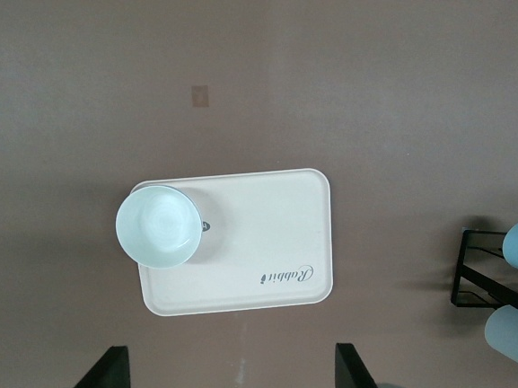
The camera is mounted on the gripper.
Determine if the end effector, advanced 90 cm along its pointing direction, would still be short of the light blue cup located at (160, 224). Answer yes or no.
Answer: no
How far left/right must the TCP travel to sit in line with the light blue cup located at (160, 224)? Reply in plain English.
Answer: I'd say 13.5 cm left.
